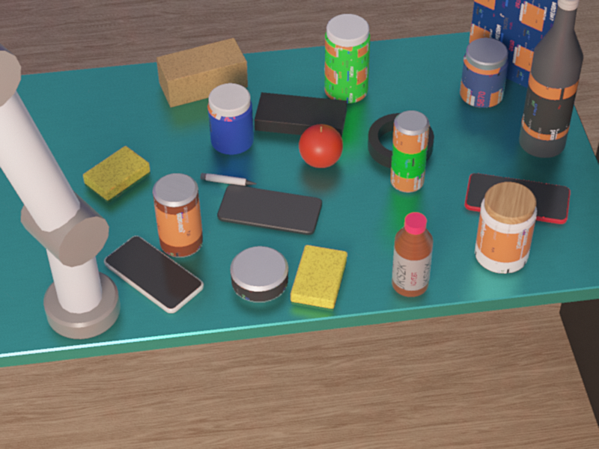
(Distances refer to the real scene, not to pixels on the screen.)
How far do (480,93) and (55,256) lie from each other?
2.610 feet

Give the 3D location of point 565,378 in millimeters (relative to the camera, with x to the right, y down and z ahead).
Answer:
(594, 343, 2863)

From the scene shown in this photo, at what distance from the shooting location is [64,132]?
2.13 meters

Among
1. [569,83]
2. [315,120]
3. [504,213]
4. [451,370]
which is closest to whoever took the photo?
[504,213]

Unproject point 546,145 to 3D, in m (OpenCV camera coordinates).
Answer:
(0.396, -0.127, 2.057)

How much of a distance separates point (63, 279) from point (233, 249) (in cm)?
29.1

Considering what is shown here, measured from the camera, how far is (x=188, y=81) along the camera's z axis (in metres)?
2.13

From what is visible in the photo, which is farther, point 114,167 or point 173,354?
point 173,354

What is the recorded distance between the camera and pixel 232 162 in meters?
2.08

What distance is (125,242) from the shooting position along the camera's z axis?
6.409 ft

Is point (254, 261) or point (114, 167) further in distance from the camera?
point (114, 167)

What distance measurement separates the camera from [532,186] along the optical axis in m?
2.02

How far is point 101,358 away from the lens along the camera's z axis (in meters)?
2.91

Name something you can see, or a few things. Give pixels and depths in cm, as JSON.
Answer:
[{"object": "can", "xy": [259, 274], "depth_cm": 187.5}]

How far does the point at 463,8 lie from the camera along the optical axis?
3.73 meters

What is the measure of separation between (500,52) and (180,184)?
594 millimetres

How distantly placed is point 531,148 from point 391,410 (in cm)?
92.6

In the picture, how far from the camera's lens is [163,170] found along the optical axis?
2.07 metres
